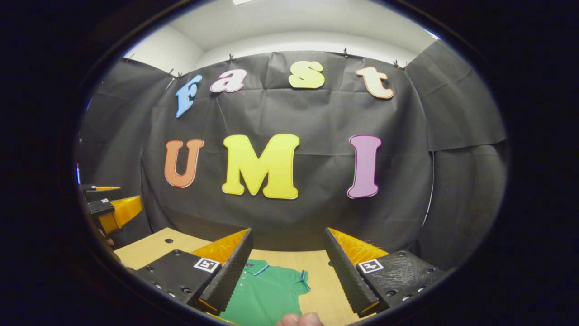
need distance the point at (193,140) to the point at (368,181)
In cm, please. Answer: 91.0 cm.
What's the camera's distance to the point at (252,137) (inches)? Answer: 25.5 in.
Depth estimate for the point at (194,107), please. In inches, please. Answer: 27.4 in.
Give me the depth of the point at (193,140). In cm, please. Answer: 66.2 cm.
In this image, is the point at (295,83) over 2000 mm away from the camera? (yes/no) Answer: No.
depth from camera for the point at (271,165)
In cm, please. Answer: 61.4 cm.
